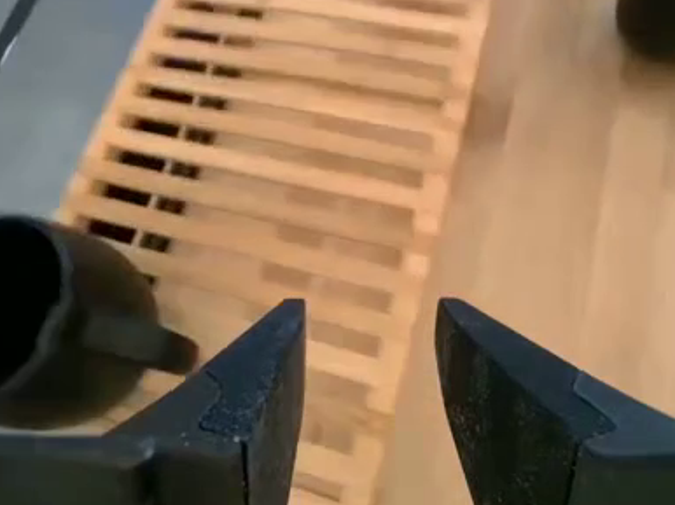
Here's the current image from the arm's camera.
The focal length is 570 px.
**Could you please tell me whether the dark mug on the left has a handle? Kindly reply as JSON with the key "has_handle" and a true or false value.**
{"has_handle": true}

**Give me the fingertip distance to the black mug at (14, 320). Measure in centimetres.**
approximately 26.4 cm

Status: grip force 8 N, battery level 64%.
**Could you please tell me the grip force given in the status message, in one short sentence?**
The grip force is 8 N.

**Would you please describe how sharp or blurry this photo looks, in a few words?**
Soft and somewhat blurry

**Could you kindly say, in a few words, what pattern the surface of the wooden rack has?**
Parallel slats with gaps

